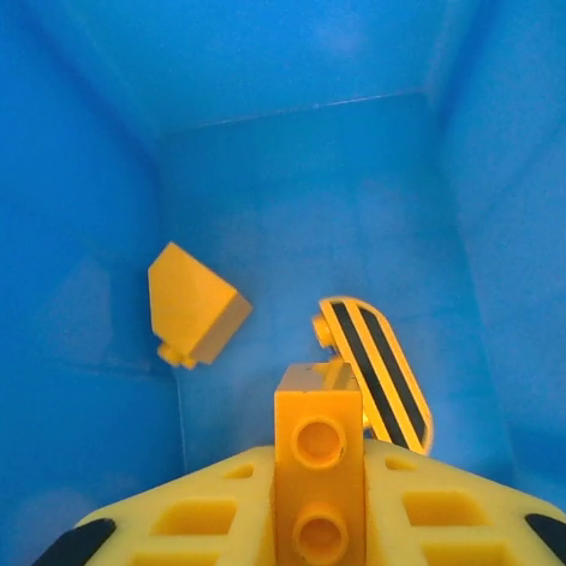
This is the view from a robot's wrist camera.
Would the blue bin at (x=48, y=240) have to shift to the right or to the left to be centred horizontally in the shot?
[A] right [B] left
Answer: A
Is the width of the sloped orange brick at (x=195, y=307) too great for fingers that open to 2 centimetres?
[A] Yes [B] No
Answer: A
To place the sloped orange brick at (x=195, y=307) at the blue bin at (x=48, y=240), which direction across the image would it travel, left or right?
[A] left [B] right
Answer: A
